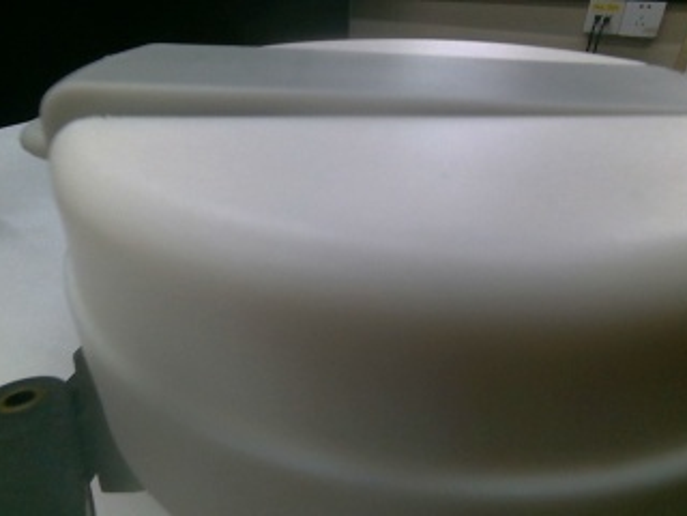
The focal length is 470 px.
Could you estimate how far the point at (69, 349) is from the camera? I need it in cm. No need to be exact.
approximately 20 cm
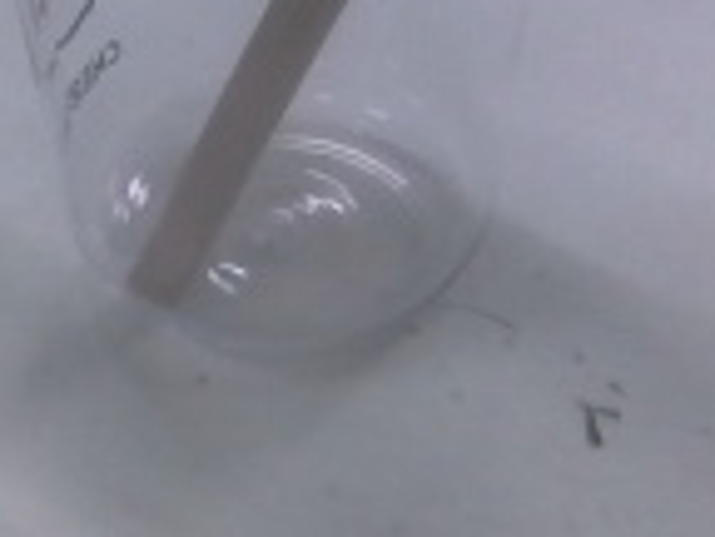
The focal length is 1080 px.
Could you estimate how far the point at (603, 131) is from the camera? I need it in cm. No need to be exact.
approximately 21 cm
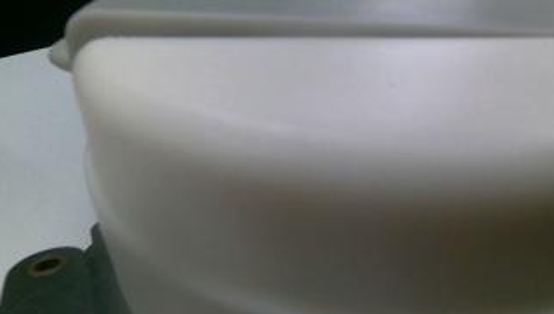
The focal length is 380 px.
Could you estimate how far the point at (4, 30) is from the camera? I need it in cm. No need to be exact.
approximately 75 cm
